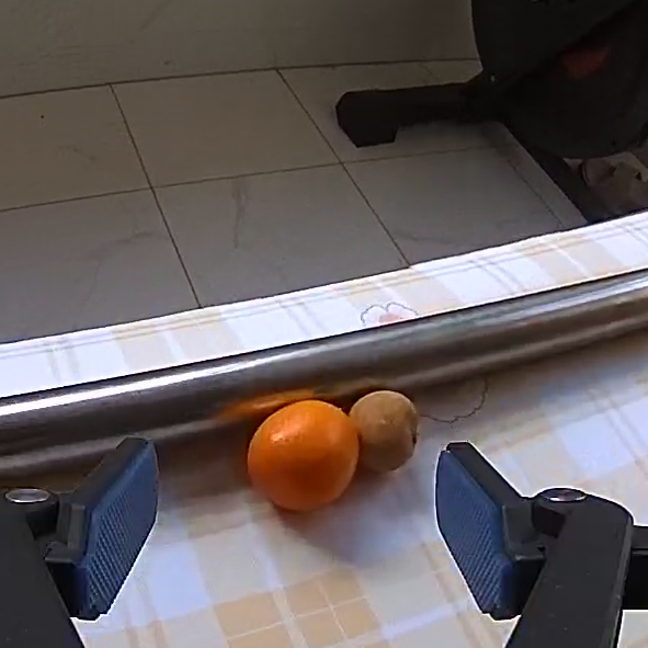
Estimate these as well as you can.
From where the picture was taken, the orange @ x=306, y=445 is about 266 mm away.
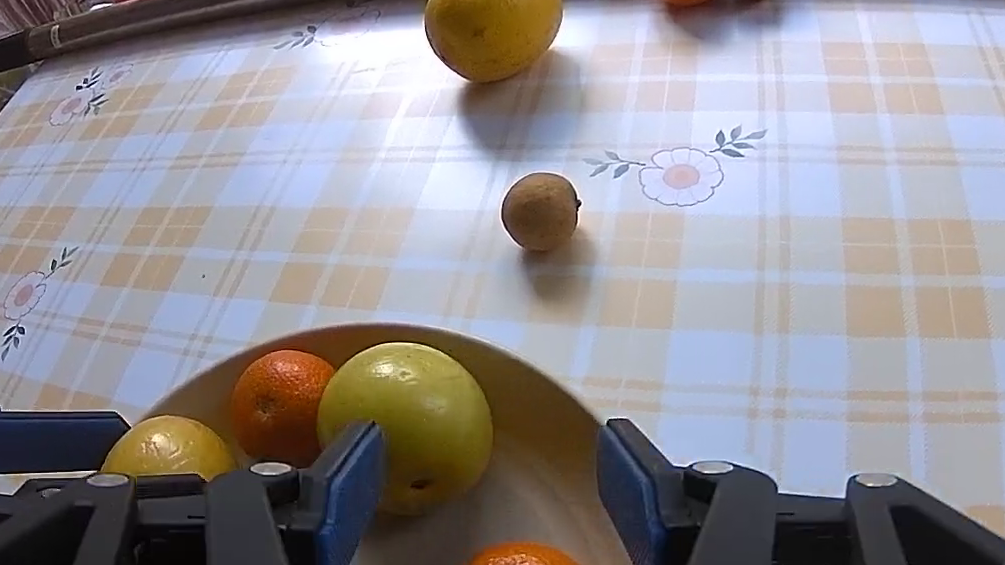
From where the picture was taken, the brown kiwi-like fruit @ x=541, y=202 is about 251 mm away.
